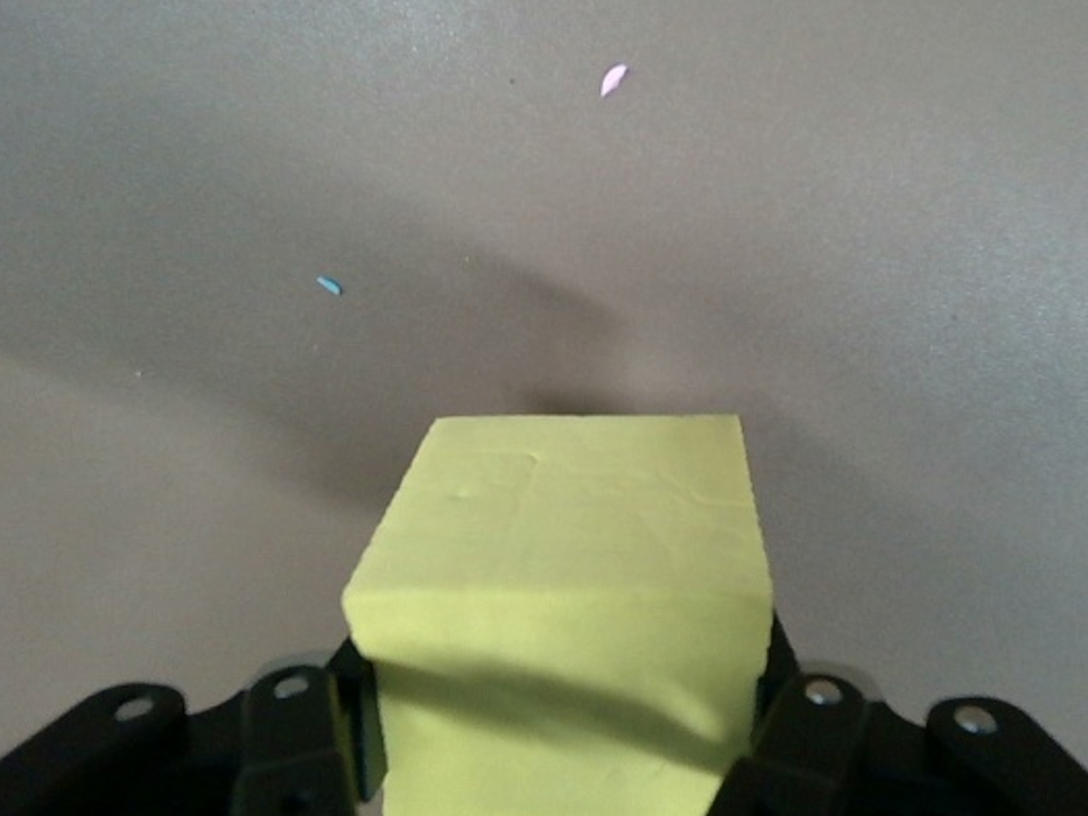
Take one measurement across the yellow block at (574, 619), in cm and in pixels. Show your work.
Actual size ≈ 6.1 cm
Opposite edges: (349, 619), (769, 619)
Size in the image = 769 - 349 = 420 px
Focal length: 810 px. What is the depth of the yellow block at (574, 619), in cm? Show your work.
Distance = focal length × actual size / size in the image = 810 × 6.1 / 420 = 11.8 cm
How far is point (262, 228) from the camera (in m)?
0.210
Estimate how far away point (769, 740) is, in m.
0.101
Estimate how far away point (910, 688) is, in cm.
24.7
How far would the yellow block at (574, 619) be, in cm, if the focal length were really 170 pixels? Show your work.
Distance = focal length × actual size / size in the image = 170 × 6.1 / 420 = 2.5 cm
